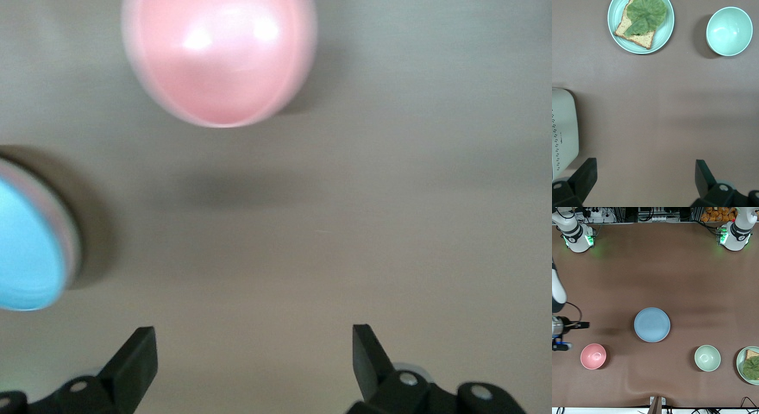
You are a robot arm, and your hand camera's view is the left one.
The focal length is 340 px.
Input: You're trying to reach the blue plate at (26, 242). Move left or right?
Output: left
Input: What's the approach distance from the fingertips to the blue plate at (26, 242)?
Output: 230 millimeters
